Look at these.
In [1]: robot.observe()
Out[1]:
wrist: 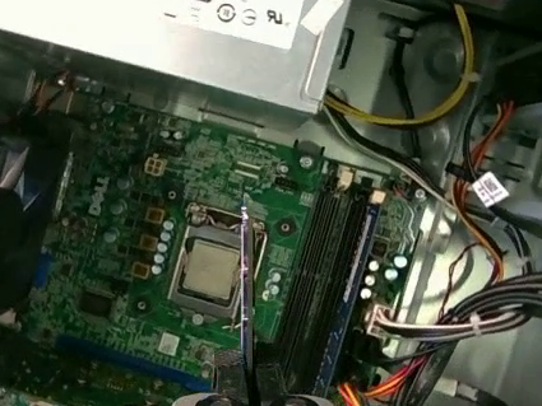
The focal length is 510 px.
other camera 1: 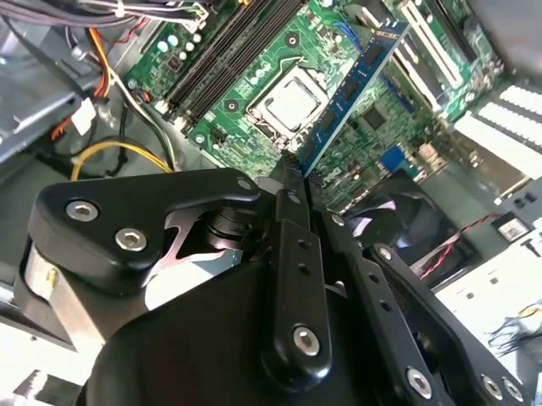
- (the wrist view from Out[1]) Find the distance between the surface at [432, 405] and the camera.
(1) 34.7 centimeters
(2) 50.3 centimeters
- (1) 34.7 centimeters
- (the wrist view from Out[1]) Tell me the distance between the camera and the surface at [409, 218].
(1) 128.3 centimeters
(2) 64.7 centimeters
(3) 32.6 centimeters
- (3) 32.6 centimeters
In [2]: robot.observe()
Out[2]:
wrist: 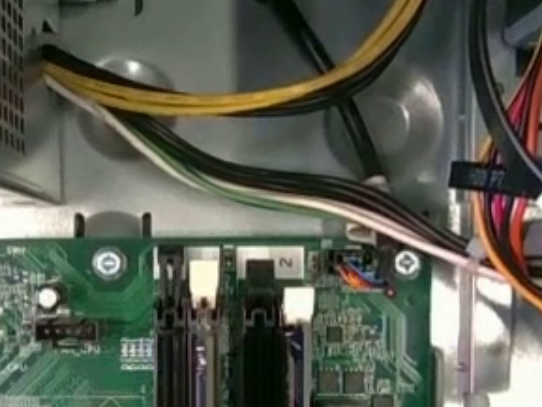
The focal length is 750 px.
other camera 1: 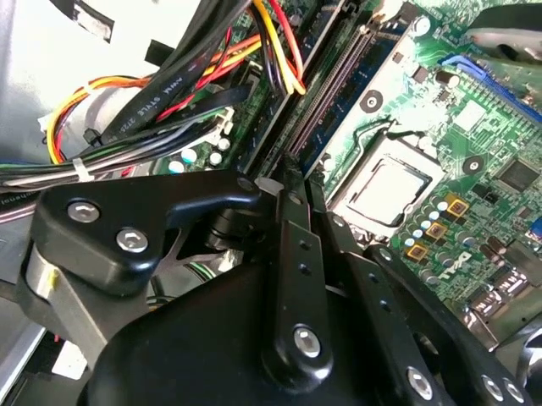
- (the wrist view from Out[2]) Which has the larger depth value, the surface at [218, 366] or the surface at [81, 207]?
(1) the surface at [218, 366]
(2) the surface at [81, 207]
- (2) the surface at [81, 207]
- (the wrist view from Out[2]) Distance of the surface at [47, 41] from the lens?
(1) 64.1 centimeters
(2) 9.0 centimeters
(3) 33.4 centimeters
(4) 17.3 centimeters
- (4) 17.3 centimeters
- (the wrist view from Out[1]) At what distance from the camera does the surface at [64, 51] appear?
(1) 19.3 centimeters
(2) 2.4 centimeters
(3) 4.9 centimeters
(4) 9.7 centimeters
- (1) 19.3 centimeters
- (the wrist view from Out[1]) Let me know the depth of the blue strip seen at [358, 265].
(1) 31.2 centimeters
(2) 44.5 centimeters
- (1) 31.2 centimeters
